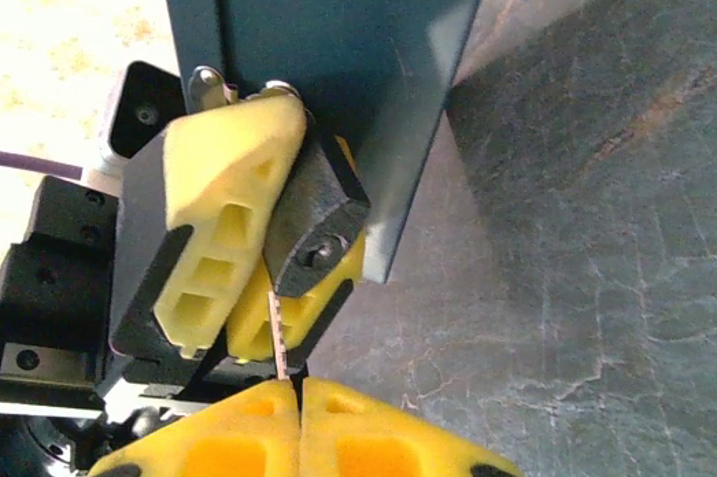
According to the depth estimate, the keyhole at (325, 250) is 11.8 cm from the camera.
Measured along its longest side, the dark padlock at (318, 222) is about 3.7 cm.
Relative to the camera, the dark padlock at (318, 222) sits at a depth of 11.1 cm.
